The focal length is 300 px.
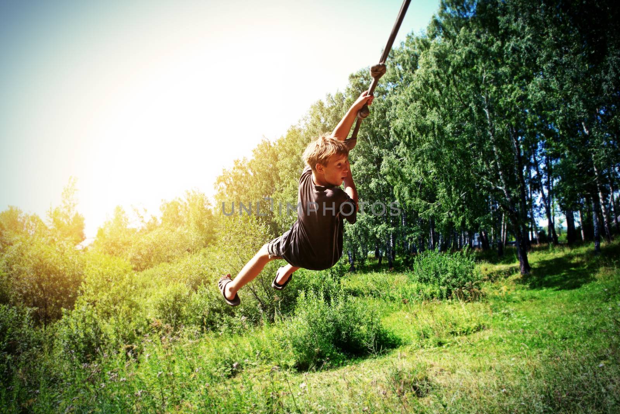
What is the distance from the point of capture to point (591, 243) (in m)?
19.4

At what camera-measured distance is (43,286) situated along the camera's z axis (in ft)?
59.3

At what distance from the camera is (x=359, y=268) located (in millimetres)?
28328

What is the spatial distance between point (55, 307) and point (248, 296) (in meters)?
14.2

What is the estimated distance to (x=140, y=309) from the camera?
15.9m

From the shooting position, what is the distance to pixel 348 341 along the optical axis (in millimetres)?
9703

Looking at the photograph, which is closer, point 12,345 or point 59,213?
point 12,345

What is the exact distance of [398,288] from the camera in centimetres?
1570

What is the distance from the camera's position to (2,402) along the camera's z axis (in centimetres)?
691

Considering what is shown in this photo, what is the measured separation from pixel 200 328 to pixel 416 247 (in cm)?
2396

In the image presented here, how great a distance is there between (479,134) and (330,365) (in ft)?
48.9

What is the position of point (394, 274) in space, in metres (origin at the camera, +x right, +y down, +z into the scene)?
(6.30, 4.99, 21.97)

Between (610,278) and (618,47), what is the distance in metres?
10.6

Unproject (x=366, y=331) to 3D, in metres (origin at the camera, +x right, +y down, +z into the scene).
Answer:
(1.88, 4.15, 9.84)

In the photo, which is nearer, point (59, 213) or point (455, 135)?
point (455, 135)

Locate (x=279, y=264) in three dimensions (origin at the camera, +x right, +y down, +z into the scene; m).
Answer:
(-1.45, 2.77, 14.23)

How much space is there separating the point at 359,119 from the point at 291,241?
1.53m

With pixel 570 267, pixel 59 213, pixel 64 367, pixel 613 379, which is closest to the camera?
pixel 613 379

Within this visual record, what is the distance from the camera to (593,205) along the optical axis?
16672 mm

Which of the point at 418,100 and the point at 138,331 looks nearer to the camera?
the point at 138,331

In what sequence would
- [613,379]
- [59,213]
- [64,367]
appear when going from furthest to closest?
[59,213], [64,367], [613,379]

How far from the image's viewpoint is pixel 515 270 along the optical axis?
18.2 meters

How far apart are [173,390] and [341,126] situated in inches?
237
